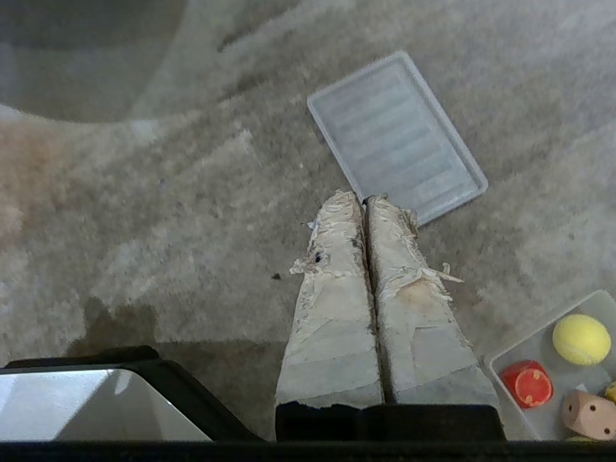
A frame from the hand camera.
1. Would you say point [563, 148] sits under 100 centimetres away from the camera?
yep
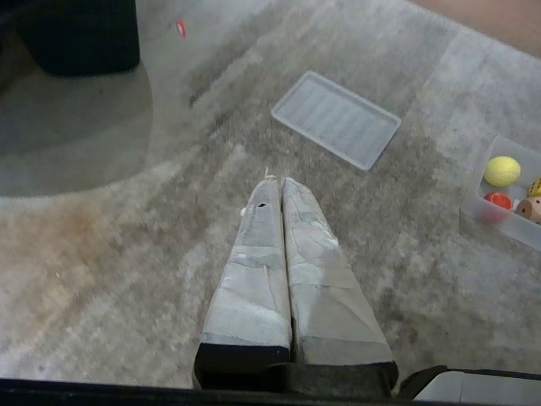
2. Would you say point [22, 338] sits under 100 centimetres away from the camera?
yep
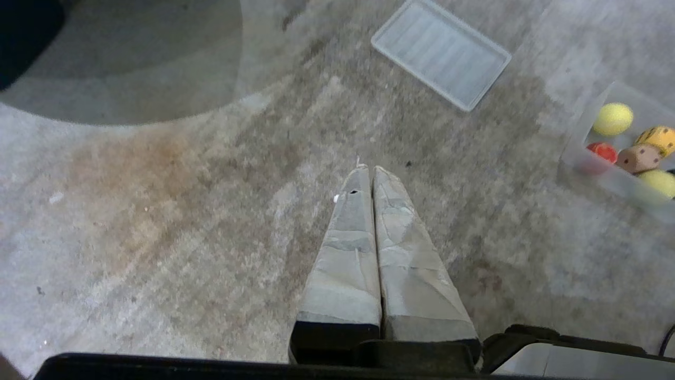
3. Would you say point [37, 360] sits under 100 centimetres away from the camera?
yep
